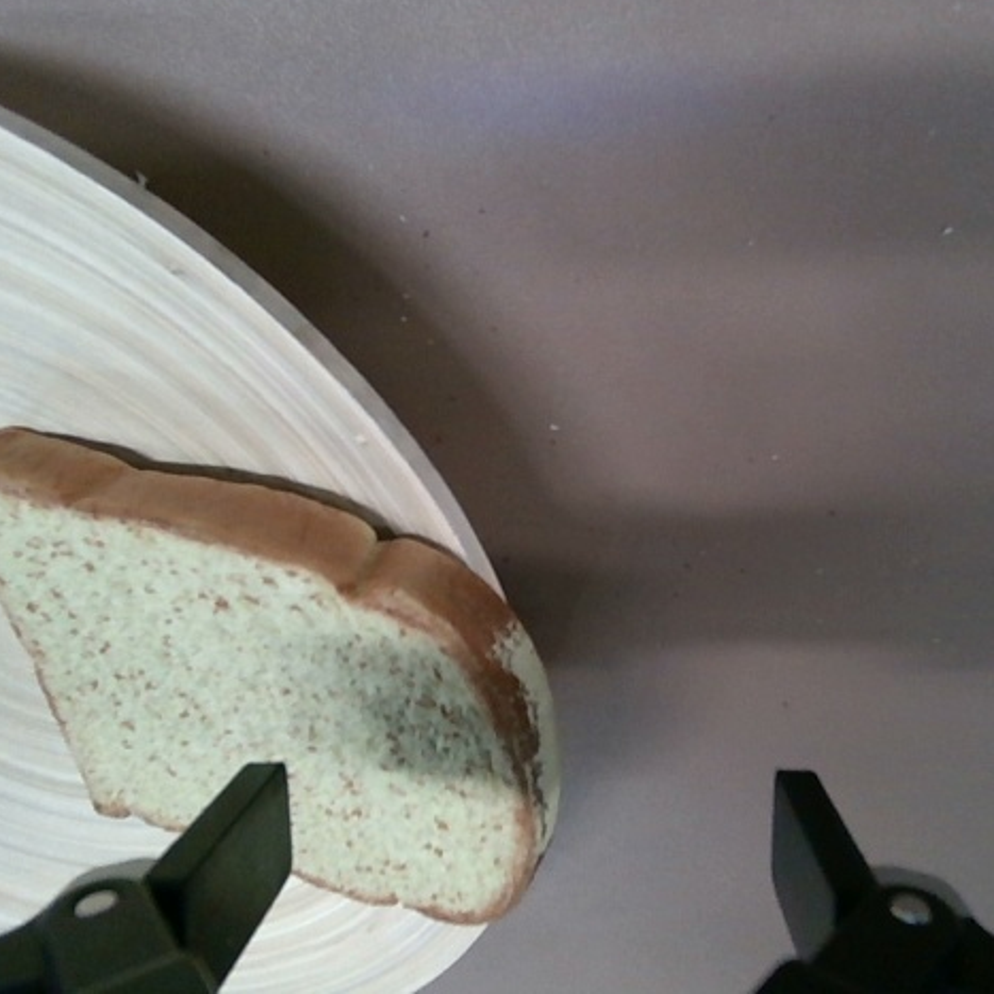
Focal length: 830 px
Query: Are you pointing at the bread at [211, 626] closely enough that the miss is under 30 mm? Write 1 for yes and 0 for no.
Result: 0
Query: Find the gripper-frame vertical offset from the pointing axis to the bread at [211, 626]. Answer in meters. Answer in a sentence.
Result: The gripper's vertical error to the bread at [211, 626], expressed in its own frame, is 0.029 m up.
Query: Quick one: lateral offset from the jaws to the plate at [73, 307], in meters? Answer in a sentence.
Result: Measured sideways from the fingers, the position of the plate at [73, 307] is 0.088 m left.
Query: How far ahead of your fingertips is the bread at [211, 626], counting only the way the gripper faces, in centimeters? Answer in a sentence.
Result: Along the gripper's pointing direction, the bread at [211, 626] lies ahead of the fingertips by 1.3 cm.
